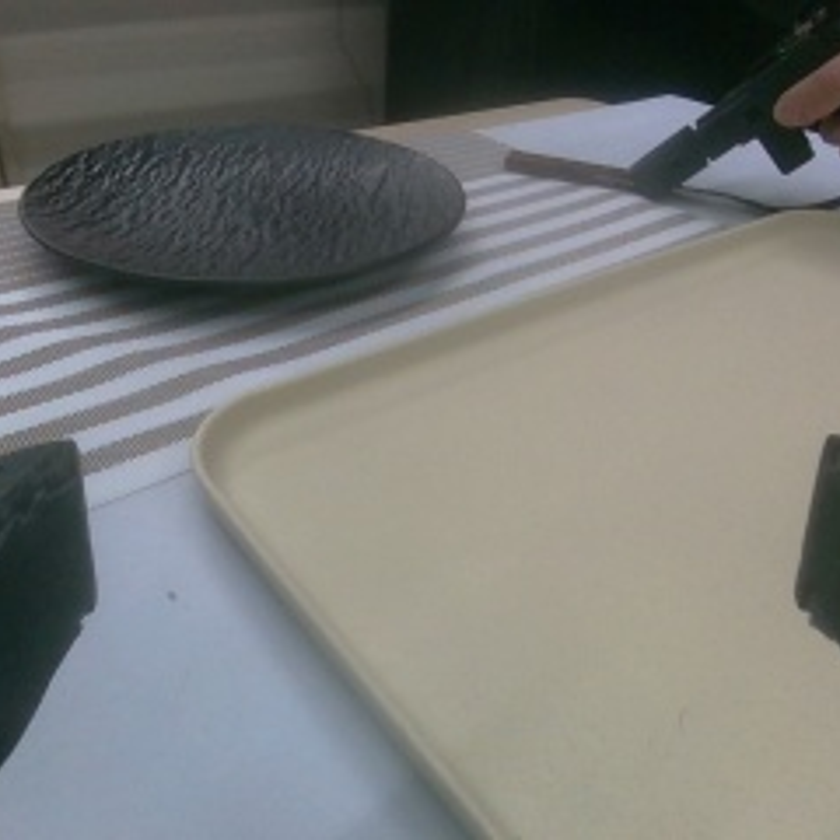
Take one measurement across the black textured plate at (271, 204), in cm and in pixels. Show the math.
True size ~ 20.4 cm
Opposite edges: (22, 204), (463, 204)
Size in pixels = 463 - 22 = 441 px
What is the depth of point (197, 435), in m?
0.22
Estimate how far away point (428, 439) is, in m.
0.24
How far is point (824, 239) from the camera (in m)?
0.39
